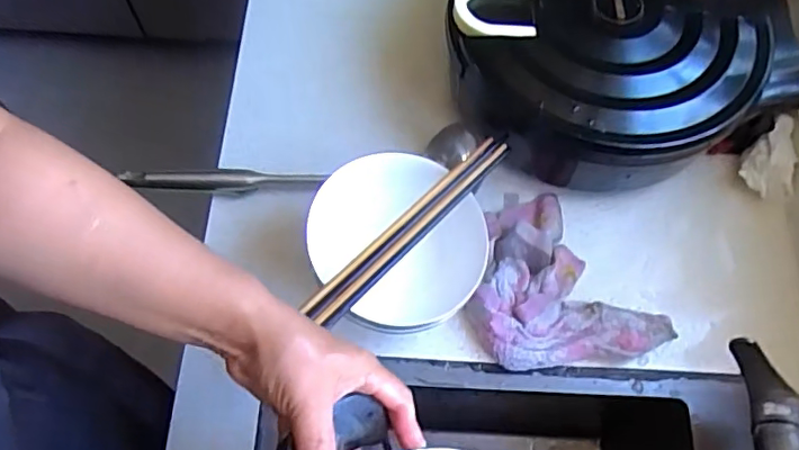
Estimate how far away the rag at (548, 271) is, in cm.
56.6
